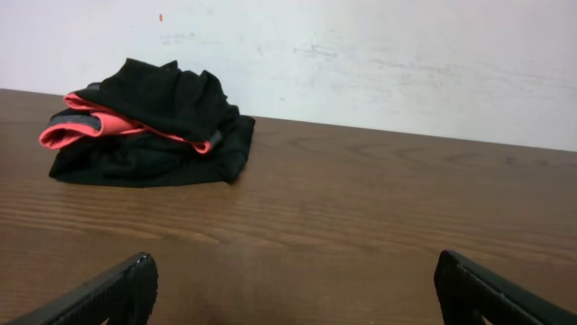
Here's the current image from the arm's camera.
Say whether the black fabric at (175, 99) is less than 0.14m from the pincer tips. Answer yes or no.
No

